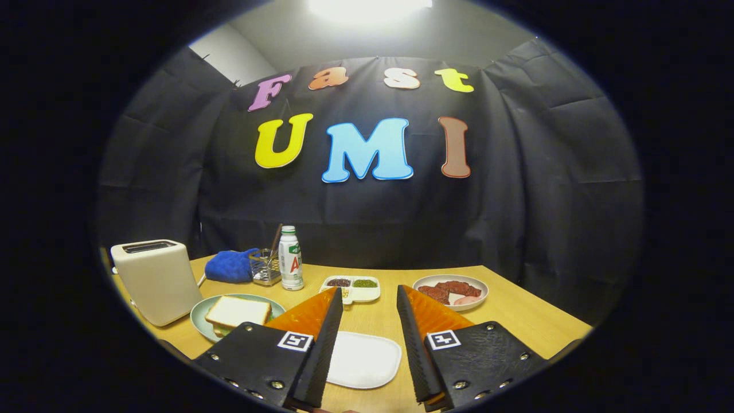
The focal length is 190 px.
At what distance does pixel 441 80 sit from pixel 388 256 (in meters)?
1.028

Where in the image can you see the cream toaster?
(155,281)

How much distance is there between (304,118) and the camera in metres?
0.741

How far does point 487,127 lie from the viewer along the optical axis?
659 mm

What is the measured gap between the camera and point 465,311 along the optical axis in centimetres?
33.8

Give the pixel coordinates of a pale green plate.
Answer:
(202, 318)

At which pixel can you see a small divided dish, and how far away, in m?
(352, 288), 0.476 m

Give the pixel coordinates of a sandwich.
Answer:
[237, 313]

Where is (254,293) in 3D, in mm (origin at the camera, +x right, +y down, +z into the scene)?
(-315, 246, 390)

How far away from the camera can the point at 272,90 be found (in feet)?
2.522

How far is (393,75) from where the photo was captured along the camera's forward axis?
0.709 metres

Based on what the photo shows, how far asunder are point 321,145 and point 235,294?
69.8 cm

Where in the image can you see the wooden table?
(516, 322)

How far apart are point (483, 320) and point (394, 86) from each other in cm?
106.2

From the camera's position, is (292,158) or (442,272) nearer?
(442,272)

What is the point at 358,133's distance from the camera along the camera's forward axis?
27.90 inches

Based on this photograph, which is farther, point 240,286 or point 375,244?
point 375,244

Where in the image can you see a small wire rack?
(264, 268)

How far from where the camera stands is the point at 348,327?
306 mm

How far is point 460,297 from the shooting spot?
15.47 inches

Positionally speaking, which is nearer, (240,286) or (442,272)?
(240,286)

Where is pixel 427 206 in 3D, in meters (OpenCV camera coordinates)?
(0.212, -0.030, 0.698)

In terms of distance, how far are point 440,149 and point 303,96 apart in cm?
75.7
